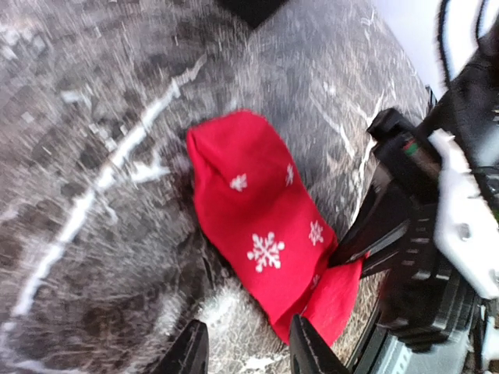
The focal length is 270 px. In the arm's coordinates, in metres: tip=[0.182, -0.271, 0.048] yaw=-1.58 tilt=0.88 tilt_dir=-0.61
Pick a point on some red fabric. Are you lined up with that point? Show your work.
Red fabric: pixel (253, 204)
Where the gripper would land, going straight down: (201, 311)
Gap right in the picture ≈ 0.026 m
Gap up in the picture ≈ 0.056 m
Picture right, in the arm's axes = (cos(yaw), sin(yaw)) = (cos(-1.58), sin(-1.58)) = (-0.009, -1.000)
Picture up, in the arm's axes = (-sin(yaw), cos(yaw)) = (1.000, -0.009)
Move = gap right * picture right + gap up * picture up = 0.026 * (-0.009, -1.000) + 0.056 * (1.000, -0.009) = (0.056, -0.027) m
Target = tip + move = (0.182, -0.271) + (0.056, -0.027) = (0.238, -0.298) m
Length of the move = sqrt(0.056^2 + (-0.027)^2) = 0.062 m
Lined up (within 0.02 m)? 0.062 >= 0.02, so no
